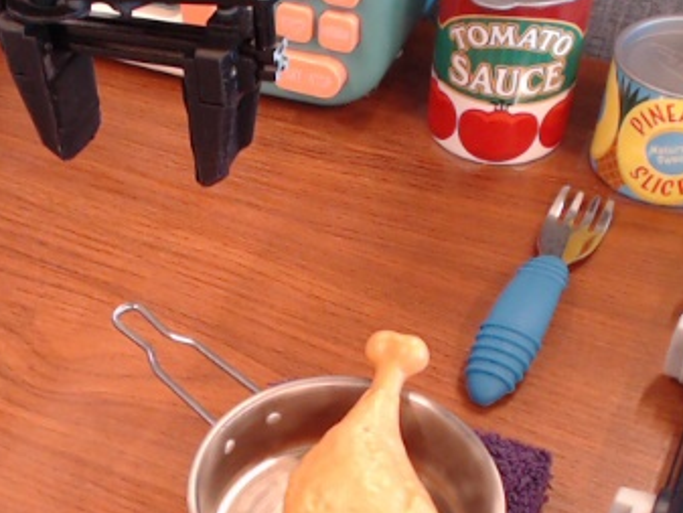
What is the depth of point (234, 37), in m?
0.364
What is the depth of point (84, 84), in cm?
41.7
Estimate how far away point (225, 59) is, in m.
0.361
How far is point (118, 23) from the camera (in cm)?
38.5
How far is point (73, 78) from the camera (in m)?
0.410
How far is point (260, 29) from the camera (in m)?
0.362
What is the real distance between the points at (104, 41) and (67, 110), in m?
0.033
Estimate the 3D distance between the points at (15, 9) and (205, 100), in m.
0.071
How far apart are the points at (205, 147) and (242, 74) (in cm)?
2.7
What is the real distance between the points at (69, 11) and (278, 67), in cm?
7.3
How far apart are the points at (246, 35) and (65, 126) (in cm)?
7.6
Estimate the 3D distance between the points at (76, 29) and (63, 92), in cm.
2.5
